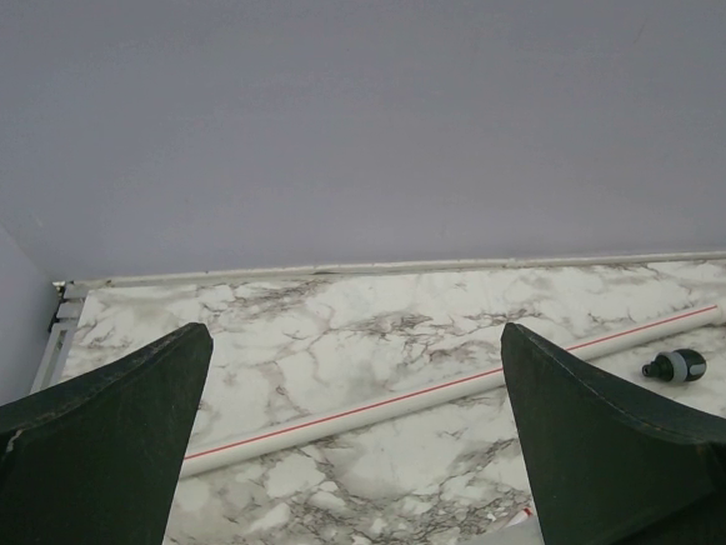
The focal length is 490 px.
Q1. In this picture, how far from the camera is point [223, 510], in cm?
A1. 47.8 cm.

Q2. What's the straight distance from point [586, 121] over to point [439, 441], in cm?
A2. 37.2 cm.

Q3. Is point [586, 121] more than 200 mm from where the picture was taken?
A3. Yes.

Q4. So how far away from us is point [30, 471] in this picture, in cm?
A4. 7.5 cm.

